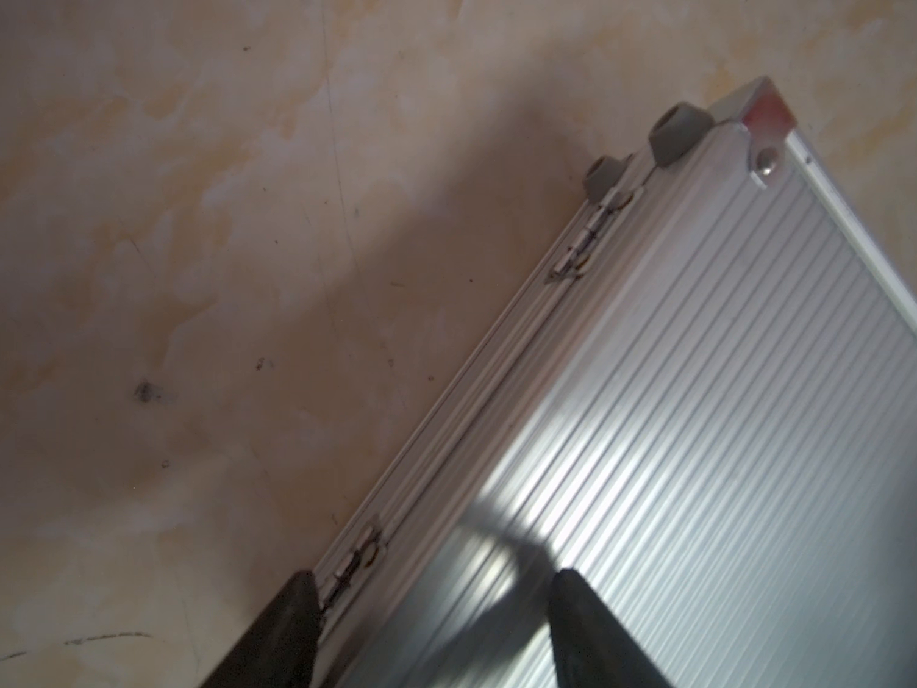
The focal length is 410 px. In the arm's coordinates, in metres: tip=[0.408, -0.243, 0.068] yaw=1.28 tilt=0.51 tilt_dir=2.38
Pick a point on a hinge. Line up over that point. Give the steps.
Hinge: pixel (358, 560)
Spot straight below the gripper: (427, 593)
Gap right in the image ≈ -0.015 m
Gap up in the image ≈ 0.003 m
Image right, in the arm's axes = (cos(yaw), sin(yaw)) = (cos(1.28), sin(1.28)) = (0.287, 0.958)
Image up, in the arm's axes = (-sin(yaw), cos(yaw)) = (-0.958, 0.287)
Move = gap right × image right + gap up × image up = -0.015 × (0.287, 0.958) + 0.003 × (-0.958, 0.287) = (-0.007, -0.014) m
Goal = tip + move = (0.408, -0.243) + (-0.007, -0.014) = (0.401, -0.257) m
Length of the move = √((-0.007)² + (-0.014)²) = 0.016 m
Lined up before the move (within 0.02 m)? 0.016 < 0.02, so yes
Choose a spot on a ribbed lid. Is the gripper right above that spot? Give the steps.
Ribbed lid: pixel (728, 412)
Spot straight below the gripper: (427, 593)
Gap right in the image ≈ 0.076 m
Gap up in the image ≈ 0.037 m
Image right, in the arm's axes = (cos(yaw), sin(yaw)) = (cos(1.28), sin(1.28)) = (0.287, 0.958)
Image up, in the arm's axes = (-sin(yaw), cos(yaw)) = (-0.958, 0.287)
Move = gap right × image right + gap up × image up = 0.076 × (0.287, 0.958) + 0.037 × (-0.958, 0.287) = (-0.014, 0.083) m
Goal = tip + move = (0.408, -0.243) + (-0.014, 0.083) = (0.394, -0.160) m
Length of the move = √((-0.014)² + 0.083²) = 0.084 m
Lined up (within 0.02 m)? 0.084 ≥ 0.02, so no
